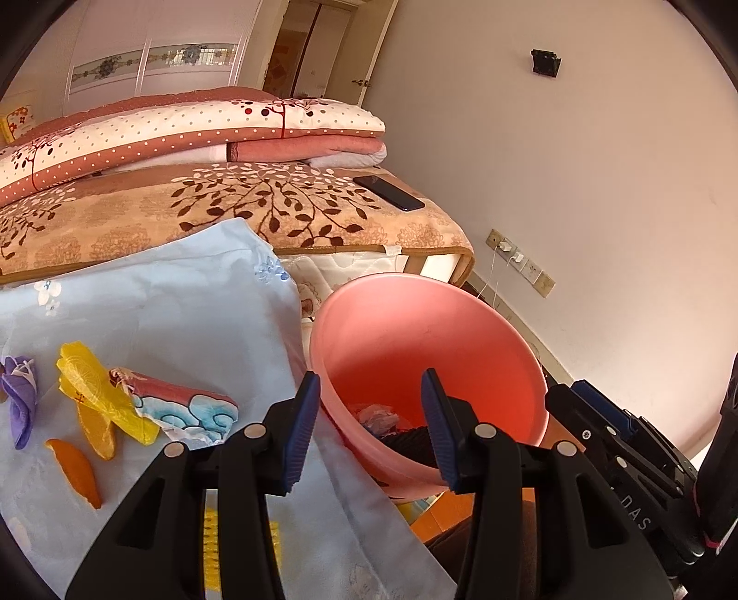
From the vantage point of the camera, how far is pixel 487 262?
1.357m

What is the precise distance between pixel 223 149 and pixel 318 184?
0.231m

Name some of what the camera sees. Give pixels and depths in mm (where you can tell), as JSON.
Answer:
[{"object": "folded quilt", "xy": [184, 134], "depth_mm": 384}, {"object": "light blue cloth", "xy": [161, 314], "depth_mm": 212}, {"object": "yellow wrapper", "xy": [99, 393]}, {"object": "dark phone", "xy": [390, 193], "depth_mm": 546}, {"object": "pink bin", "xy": [428, 341], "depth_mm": 348}, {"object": "purple wrapper", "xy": [18, 396]}]

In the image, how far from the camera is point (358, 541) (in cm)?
12.2

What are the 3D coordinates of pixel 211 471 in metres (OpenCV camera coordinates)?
(-0.046, 0.048, 0.062)

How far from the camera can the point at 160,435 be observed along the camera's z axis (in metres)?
0.136

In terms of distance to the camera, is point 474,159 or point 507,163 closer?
point 507,163

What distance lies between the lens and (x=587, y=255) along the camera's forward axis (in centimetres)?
90.2

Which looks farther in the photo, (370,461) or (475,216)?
(475,216)

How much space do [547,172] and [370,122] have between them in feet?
3.006

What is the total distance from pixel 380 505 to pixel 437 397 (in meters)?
0.107

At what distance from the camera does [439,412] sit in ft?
0.296

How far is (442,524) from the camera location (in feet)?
1.766

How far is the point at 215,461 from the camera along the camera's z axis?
6.6 cm

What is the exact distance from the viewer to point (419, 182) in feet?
5.657

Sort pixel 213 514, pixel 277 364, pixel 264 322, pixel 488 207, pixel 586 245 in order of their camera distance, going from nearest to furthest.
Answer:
pixel 213 514, pixel 277 364, pixel 264 322, pixel 586 245, pixel 488 207

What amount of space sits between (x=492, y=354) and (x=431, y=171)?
63.16 inches

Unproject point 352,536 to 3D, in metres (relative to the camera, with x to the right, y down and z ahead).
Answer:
(-0.010, 0.135, 0.125)
